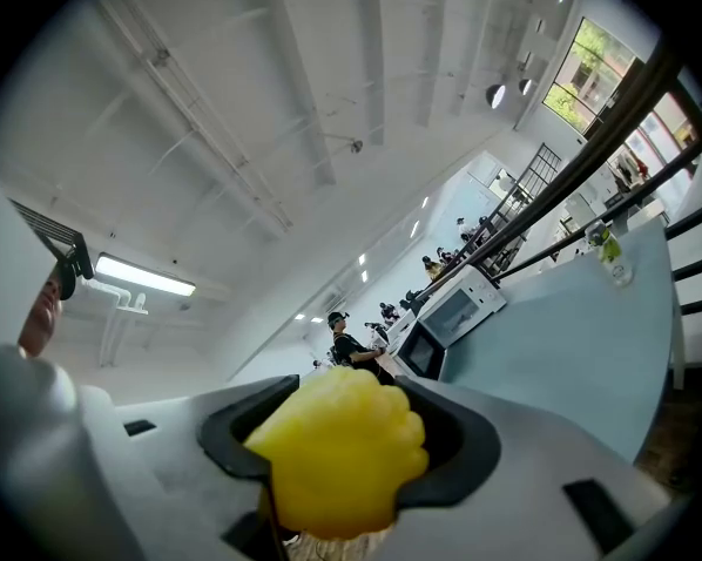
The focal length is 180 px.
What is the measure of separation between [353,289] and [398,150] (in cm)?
407.4

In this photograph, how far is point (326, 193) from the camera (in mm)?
3231

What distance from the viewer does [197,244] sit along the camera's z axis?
1.992m

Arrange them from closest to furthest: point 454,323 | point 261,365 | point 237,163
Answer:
point 454,323, point 237,163, point 261,365

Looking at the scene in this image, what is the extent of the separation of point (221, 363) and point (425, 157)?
5.996 meters

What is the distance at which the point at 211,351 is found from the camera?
285.2 centimetres

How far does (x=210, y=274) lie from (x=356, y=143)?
115.58 inches

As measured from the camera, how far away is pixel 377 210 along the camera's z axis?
3.061 metres

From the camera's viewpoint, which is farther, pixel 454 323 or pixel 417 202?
pixel 417 202

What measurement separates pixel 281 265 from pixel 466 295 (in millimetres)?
2858

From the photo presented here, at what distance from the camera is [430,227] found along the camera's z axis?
596.3cm

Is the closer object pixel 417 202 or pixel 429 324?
pixel 429 324

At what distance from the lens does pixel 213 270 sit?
245.1 centimetres

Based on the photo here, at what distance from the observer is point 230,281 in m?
2.900

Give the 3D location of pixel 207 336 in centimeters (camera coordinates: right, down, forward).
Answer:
(-292.5, 111.3, 291.4)

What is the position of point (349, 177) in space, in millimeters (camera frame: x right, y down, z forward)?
(-35, -2093, 3328)

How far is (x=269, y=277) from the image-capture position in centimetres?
297.5
